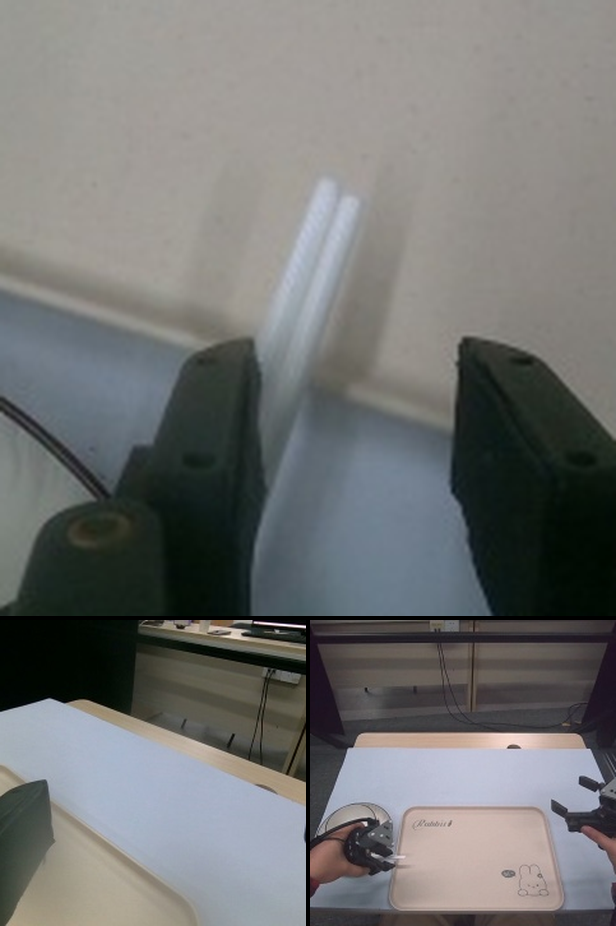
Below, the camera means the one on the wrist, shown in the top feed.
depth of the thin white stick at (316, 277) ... 0.147 metres
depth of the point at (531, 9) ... 0.158 metres
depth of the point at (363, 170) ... 0.154 metres
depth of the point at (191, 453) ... 0.077 metres
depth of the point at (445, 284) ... 0.150 metres
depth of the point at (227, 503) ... 0.072 metres
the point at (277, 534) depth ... 0.145 metres
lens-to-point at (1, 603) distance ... 0.136 metres
